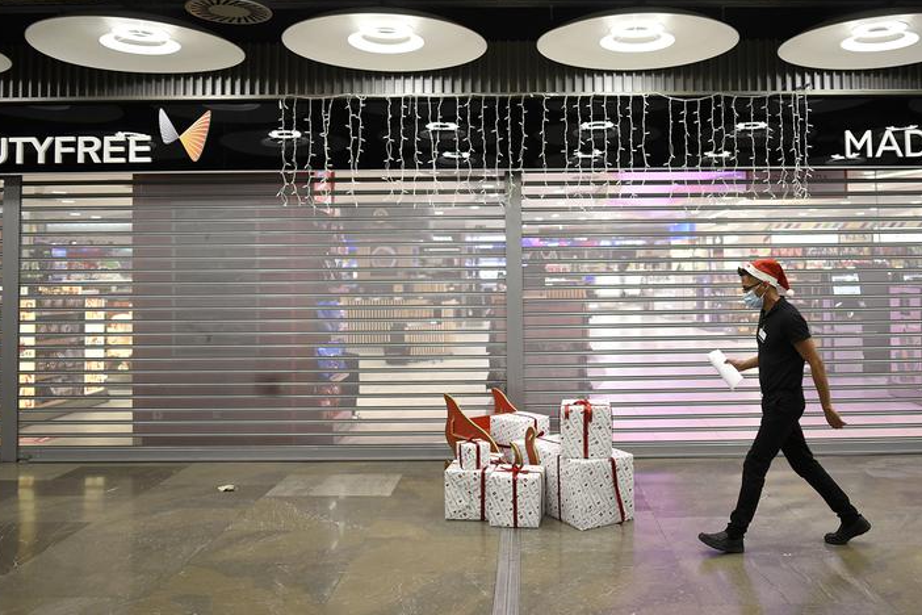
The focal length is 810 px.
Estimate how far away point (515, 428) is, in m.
5.523
